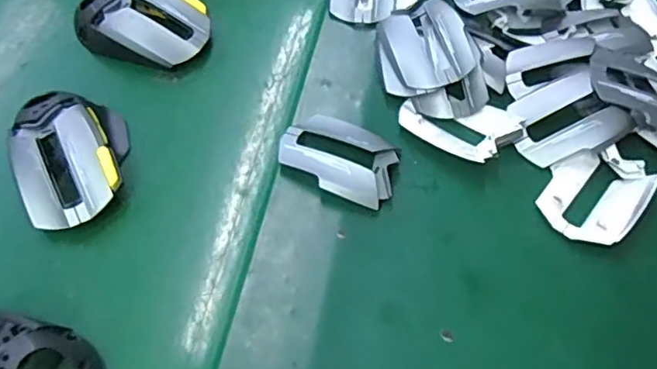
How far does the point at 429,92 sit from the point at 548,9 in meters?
0.134

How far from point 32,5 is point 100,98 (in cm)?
14.4

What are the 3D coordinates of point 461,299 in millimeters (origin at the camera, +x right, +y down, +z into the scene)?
(80, 69, 348)

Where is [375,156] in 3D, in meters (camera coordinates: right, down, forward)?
(0.031, -0.018, 0.384)

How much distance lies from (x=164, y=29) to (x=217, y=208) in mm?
151

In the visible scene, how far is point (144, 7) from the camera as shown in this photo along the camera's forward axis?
0.441 metres

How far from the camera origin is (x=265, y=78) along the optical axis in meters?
0.454

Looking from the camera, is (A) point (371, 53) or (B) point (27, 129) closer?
(B) point (27, 129)

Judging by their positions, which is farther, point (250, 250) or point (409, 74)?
point (409, 74)

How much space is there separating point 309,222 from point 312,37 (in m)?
0.165

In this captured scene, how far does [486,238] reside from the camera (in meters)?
0.369

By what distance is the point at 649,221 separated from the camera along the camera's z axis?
36.7 centimetres

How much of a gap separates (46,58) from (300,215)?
0.832 ft

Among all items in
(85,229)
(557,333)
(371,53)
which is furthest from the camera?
(371,53)

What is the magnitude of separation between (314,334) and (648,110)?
27.0 cm

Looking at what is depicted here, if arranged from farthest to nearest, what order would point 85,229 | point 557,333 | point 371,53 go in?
point 371,53, point 85,229, point 557,333

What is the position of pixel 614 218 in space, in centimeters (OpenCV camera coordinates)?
(18.1, 2.2, 36.8)

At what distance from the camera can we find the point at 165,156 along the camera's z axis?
16.05 inches

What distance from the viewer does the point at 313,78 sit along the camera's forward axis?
17.36 inches

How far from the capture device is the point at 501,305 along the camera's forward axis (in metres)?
0.346

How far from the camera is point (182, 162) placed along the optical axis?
16.03 inches

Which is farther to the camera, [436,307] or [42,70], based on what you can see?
[42,70]

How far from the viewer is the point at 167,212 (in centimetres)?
38.5
